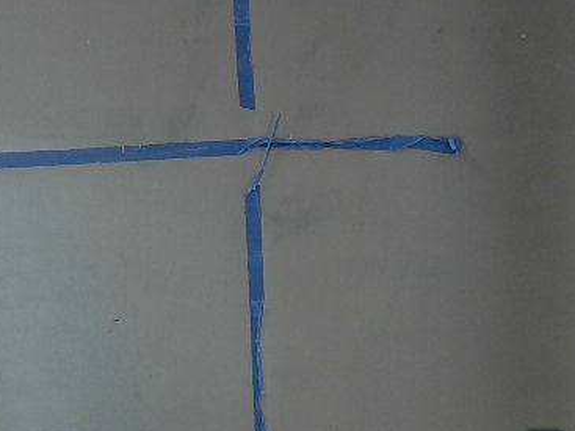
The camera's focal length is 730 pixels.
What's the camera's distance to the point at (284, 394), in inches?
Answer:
About 19.6 in from the camera.
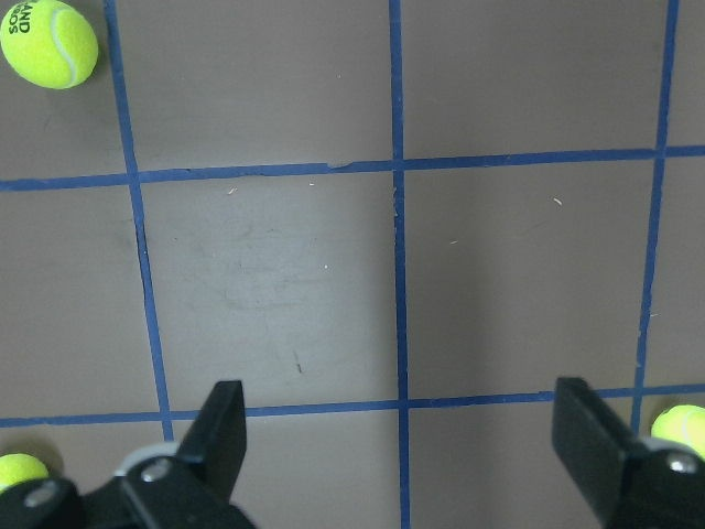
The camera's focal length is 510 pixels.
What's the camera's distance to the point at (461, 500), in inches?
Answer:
About 21.2 in from the camera.
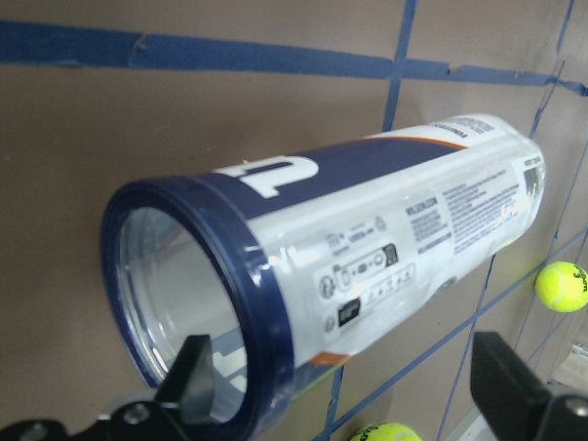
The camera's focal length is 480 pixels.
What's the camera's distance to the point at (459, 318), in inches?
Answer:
About 17.5 in from the camera.
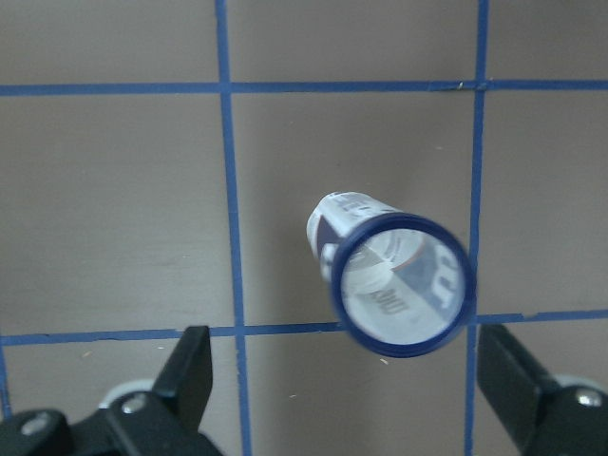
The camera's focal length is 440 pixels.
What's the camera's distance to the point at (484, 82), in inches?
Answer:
About 16.9 in from the camera.
